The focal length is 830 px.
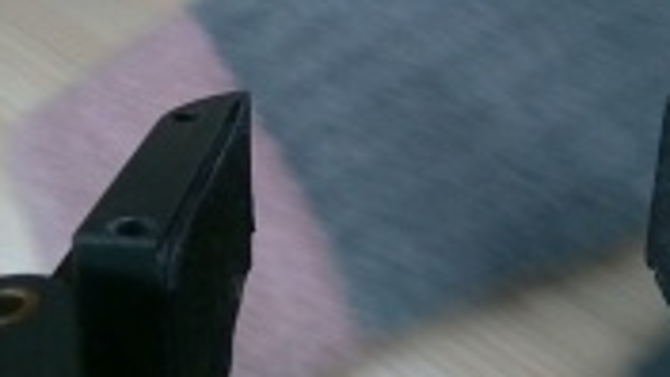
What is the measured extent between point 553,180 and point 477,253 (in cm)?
1.9

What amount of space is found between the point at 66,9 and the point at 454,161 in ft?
0.38

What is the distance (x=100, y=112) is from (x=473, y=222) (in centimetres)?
8.2

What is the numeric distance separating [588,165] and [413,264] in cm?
3.6

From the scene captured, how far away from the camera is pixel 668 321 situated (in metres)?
0.15

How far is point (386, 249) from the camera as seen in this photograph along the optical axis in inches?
6.06

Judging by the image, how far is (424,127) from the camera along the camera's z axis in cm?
15.9

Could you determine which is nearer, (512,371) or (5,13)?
(512,371)

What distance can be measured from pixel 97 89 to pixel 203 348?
0.366 ft

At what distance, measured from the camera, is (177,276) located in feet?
0.23

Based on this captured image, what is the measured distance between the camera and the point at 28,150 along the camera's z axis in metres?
0.18

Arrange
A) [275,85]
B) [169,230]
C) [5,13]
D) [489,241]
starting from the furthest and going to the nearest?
[5,13], [275,85], [489,241], [169,230]

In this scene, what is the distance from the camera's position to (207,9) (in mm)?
178

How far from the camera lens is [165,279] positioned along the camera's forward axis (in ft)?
0.23

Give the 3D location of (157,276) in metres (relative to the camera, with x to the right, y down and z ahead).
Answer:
(-0.014, 0.007, 0.070)

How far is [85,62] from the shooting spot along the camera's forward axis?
0.20 meters

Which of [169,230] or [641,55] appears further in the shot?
[641,55]

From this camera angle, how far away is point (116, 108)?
0.577 ft

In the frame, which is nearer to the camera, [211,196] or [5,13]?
[211,196]

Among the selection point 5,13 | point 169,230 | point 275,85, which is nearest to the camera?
point 169,230

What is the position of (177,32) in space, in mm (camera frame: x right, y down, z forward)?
(-34, -34, 177)

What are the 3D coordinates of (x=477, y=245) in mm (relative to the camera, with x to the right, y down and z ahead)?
(26, 10, 150)

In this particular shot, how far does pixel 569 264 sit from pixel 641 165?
0.077 feet
